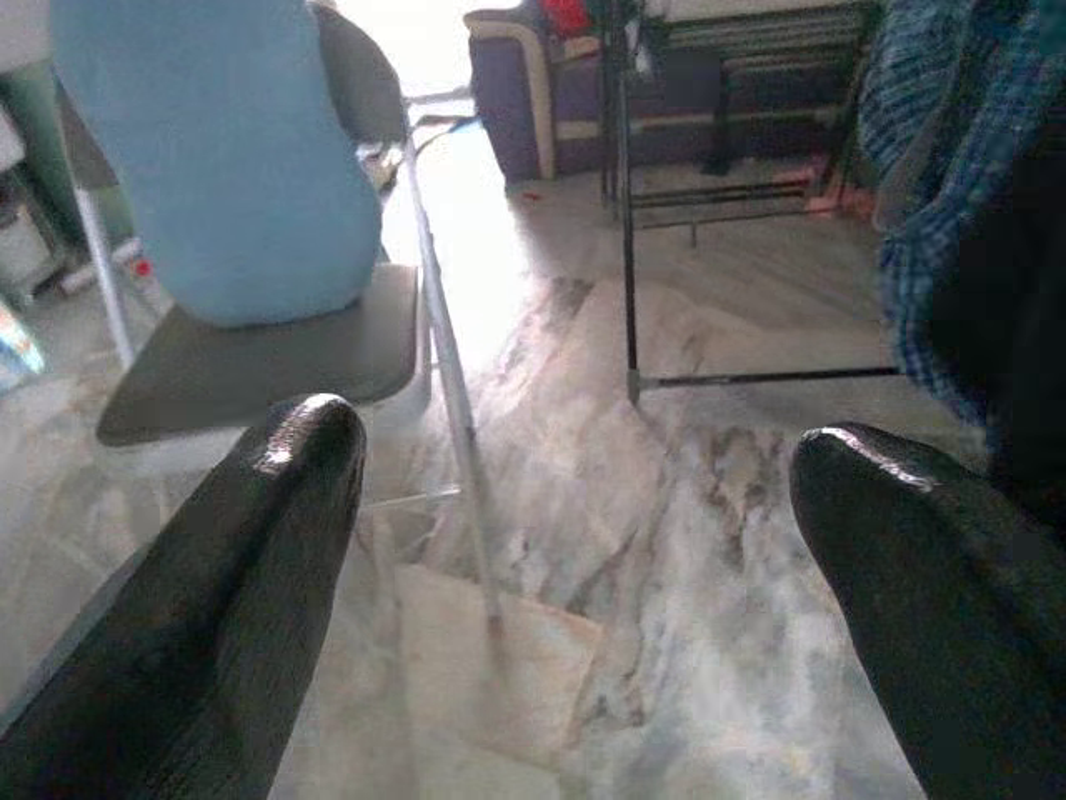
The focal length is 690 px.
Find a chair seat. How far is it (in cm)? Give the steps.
Pixel: (202, 375)
Edges: (124, 378), (416, 327)
Size in the image = √((416 - 124)² + (378 - 327)²) = 296 px
Physical size ≈ 35.1 cm
Distance from the camera = focal length · physical size / size in the image = 690 · 35.1 / 296 = 81.8 cm
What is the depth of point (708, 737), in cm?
81.6
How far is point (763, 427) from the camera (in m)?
1.212
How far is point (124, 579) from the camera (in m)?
0.065
